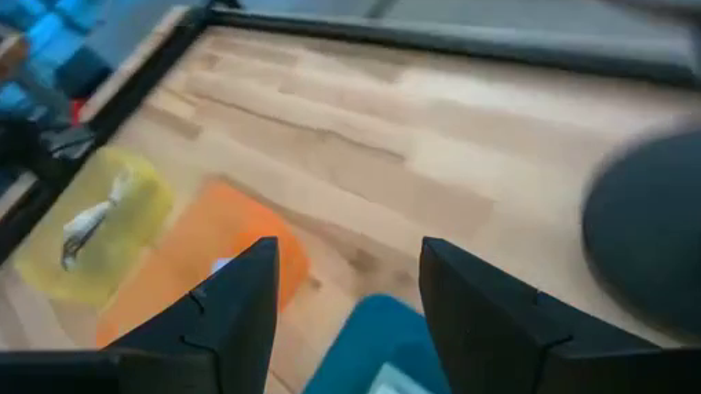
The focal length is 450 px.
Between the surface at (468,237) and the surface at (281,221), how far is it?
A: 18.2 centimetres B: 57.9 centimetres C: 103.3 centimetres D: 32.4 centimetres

A

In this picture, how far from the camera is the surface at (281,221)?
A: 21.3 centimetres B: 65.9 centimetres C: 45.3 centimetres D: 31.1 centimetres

C

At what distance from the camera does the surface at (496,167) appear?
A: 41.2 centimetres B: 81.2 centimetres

A

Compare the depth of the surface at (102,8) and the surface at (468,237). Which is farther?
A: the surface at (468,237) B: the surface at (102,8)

B

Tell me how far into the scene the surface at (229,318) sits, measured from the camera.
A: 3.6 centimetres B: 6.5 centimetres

B

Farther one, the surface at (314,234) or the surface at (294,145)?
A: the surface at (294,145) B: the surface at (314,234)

A

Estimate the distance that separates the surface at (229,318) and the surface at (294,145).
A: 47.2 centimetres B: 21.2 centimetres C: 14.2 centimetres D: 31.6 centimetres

A

